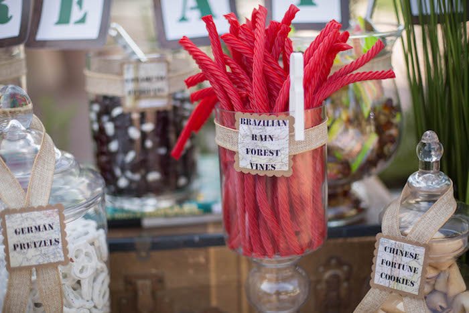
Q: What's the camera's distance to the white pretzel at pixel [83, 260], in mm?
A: ~819mm
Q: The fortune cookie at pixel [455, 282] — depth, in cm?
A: ~78.2cm
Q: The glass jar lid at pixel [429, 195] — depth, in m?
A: ~0.782m
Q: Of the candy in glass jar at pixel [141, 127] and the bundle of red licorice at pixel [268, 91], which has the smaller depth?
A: the bundle of red licorice
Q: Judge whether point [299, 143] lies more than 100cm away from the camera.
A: no
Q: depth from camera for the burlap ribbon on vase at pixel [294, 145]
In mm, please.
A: ~777mm
